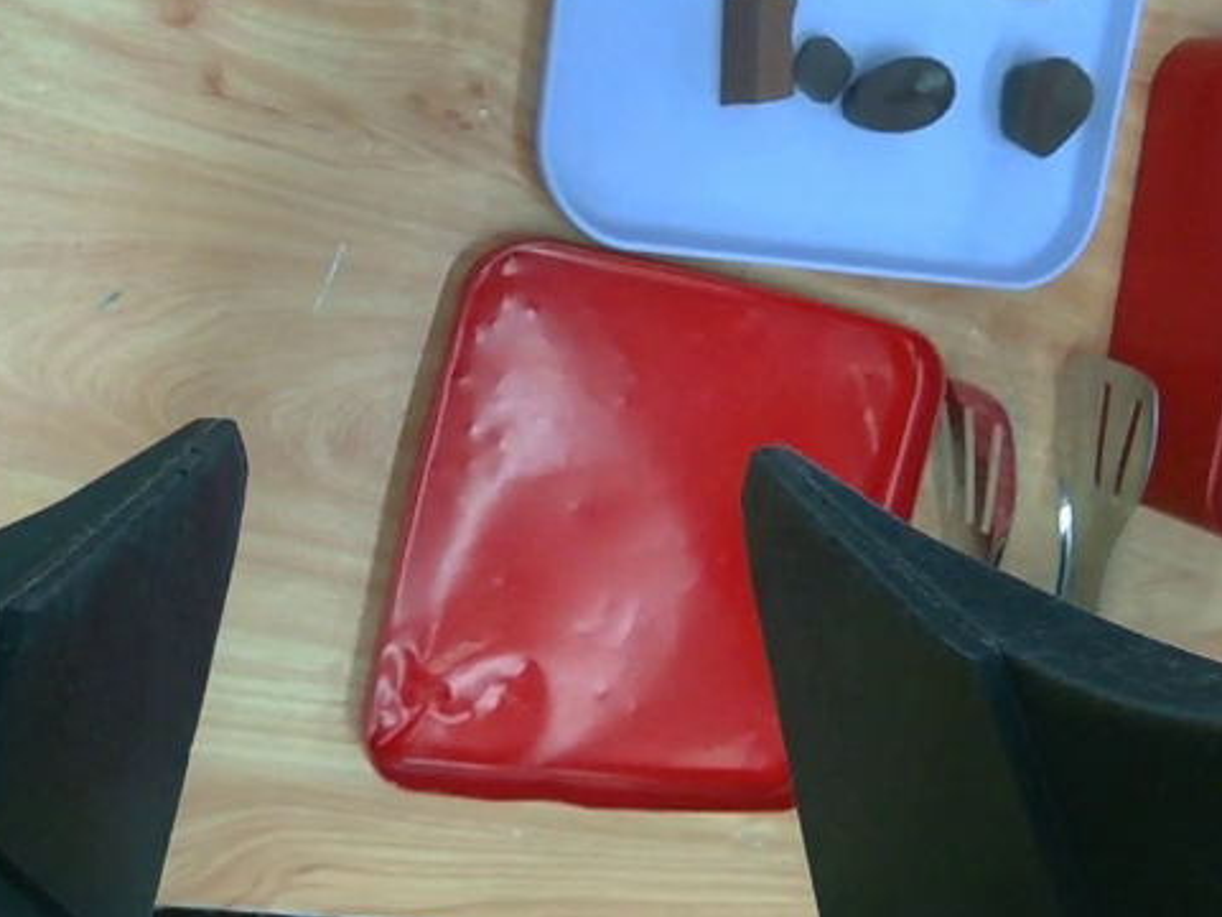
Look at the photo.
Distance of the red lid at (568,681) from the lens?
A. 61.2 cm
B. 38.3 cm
B. 38.3 cm
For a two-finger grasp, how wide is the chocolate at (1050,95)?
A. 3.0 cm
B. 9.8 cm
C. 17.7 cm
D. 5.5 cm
A. 3.0 cm
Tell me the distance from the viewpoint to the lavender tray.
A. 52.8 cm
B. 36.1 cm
B. 36.1 cm
